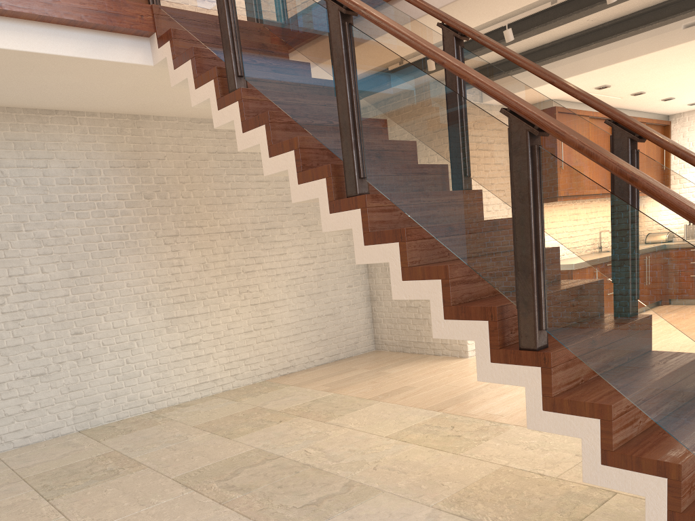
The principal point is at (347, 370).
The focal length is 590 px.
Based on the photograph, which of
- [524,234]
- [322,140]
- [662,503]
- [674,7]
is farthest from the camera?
[674,7]

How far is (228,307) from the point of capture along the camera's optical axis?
6.49 metres

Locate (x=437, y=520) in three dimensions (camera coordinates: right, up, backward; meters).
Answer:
(0.47, -0.78, -3.06)

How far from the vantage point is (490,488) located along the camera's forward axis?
133 inches

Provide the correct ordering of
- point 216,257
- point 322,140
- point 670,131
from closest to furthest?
point 322,140 < point 216,257 < point 670,131

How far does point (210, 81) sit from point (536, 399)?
9.58 feet

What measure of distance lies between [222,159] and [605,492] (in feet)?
16.6

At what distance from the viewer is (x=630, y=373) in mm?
2248

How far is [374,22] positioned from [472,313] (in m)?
1.42

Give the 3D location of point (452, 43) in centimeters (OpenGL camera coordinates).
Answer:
(62, 193, -347)

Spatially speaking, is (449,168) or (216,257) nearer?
(449,168)

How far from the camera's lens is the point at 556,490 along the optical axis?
3.26 metres

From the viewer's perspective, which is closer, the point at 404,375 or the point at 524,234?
the point at 524,234

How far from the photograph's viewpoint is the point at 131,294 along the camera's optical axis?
577 centimetres

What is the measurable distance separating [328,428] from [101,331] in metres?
2.47

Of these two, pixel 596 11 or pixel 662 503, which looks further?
pixel 596 11

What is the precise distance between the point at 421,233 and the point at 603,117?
6.04 meters

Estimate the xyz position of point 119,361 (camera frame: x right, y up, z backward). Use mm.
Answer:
(-2219, 92, -5750)

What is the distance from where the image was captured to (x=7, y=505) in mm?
3927

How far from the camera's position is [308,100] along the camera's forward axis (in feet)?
10.7

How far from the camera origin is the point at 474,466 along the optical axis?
12.2 feet

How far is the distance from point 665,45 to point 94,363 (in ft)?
19.4

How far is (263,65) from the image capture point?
3468 millimetres
